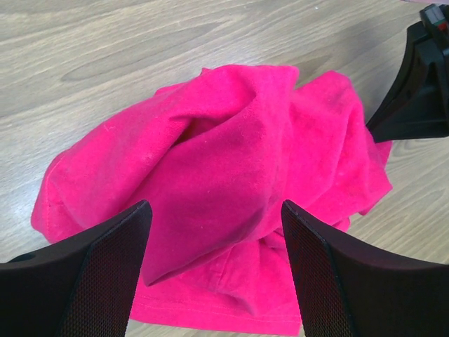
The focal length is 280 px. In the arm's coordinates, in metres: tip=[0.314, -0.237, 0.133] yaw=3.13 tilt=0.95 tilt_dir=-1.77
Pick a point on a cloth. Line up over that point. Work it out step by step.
Cloth: pixel (212, 147)
Where the gripper would land: (212, 205)
Offset right in the image ~ 0.000 m
Offset up in the image ~ 0.032 m
Image right, in the arm's axes = (cos(yaw), sin(yaw)) = (cos(3.13), sin(3.13)) = (-1.000, 0.012)
Image up, in the arm's axes = (-sin(yaw), cos(yaw)) = (-0.012, -1.000)
Move = offset right * image right + offset up * image up = 0.000 * (-1.000, 0.012) + 0.032 * (-0.012, -1.000) = (0.000, -0.032) m
New position = tip + move = (0.314, -0.237) + (0.000, -0.032) = (0.314, -0.269) m
Distance to move = sqrt(0.000**2 + (-0.032)**2) = 0.032 m
Already lined up (within 0.02 m)? 0.032 >= 0.02, so no
